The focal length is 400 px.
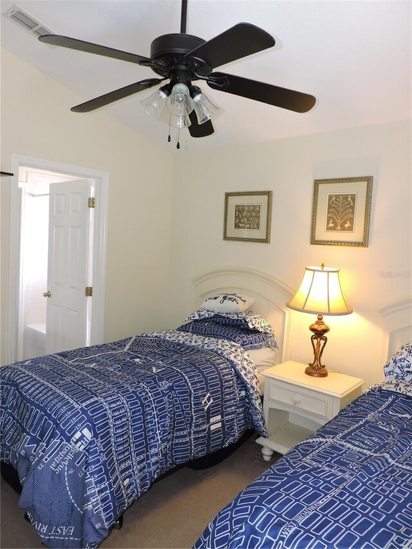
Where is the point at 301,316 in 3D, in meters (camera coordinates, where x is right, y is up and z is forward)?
(0.75, -0.33, 3.15)

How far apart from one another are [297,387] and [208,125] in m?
1.71

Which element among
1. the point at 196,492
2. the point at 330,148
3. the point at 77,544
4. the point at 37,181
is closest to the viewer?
the point at 77,544

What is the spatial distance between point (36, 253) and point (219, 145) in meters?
2.70

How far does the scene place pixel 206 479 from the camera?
253 centimetres

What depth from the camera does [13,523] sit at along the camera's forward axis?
2062 mm

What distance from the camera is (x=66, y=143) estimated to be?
130 inches

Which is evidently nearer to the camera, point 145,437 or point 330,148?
point 145,437

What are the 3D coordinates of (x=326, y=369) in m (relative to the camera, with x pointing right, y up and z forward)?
(0.91, -0.71, 3.02)

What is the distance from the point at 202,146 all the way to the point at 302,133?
1.02 metres

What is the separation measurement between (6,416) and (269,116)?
2.64 metres

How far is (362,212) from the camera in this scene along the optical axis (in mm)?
2814

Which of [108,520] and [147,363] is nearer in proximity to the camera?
[108,520]

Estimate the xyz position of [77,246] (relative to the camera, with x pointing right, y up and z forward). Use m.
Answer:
(-1.19, 0.26, 3.69)

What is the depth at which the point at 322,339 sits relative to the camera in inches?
109

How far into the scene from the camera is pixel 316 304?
271 centimetres

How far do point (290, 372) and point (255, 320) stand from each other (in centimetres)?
49

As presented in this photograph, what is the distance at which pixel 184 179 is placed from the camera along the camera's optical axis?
401cm

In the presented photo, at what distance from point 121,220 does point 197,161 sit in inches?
36.7

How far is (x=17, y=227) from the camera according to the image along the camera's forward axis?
10.0 ft

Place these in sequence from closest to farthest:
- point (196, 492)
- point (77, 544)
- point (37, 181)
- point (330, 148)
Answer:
point (77, 544) → point (196, 492) → point (330, 148) → point (37, 181)

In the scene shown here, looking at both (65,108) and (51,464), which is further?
(65,108)

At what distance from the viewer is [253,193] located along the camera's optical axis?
135 inches
